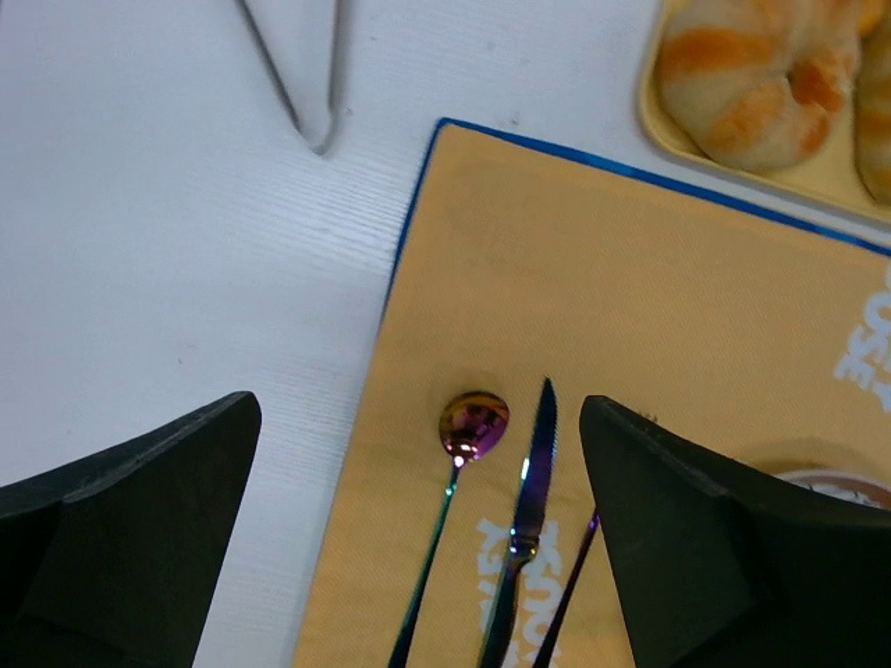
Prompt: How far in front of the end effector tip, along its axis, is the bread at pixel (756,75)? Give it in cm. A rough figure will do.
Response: 20 cm.

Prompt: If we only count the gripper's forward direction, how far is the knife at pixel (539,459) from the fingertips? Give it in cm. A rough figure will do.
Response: Still 8 cm.

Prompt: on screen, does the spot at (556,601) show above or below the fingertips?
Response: The spot at (556,601) appears below the fingertips in the 2D image.

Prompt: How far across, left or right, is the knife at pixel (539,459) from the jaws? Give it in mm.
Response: Probably 67 mm right.

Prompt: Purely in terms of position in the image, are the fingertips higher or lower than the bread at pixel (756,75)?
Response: In the image, the fingertips appear lower than the bread at pixel (756,75).

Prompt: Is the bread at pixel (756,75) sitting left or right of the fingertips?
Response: Right, that's it.

